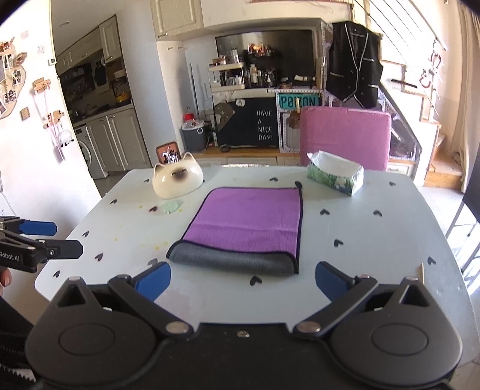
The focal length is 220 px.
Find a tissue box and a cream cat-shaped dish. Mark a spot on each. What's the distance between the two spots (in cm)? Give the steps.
Tissue box: pixel (342, 175), depth: about 59.4 cm
Cream cat-shaped dish: pixel (174, 180), depth: about 67.8 cm
Gap in the image plane: about 50.3 cm
Depth gap = 67.8 - 59.4 = 8.4 cm
Distance = sqrt(gap in the image plane^2 + depth gap^2) = sqrt(50.3^2 + 8.4^2) = 51.0 cm
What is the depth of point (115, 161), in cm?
250.1
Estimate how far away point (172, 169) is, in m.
0.675
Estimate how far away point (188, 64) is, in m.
2.022
